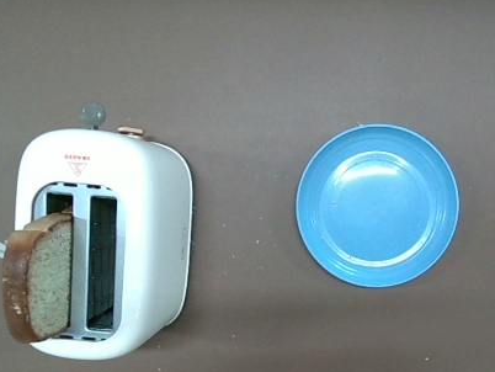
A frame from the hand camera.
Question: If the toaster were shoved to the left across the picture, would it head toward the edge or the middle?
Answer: the edge

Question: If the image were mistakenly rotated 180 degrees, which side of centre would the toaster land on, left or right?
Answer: right

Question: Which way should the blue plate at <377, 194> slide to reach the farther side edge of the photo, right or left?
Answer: left

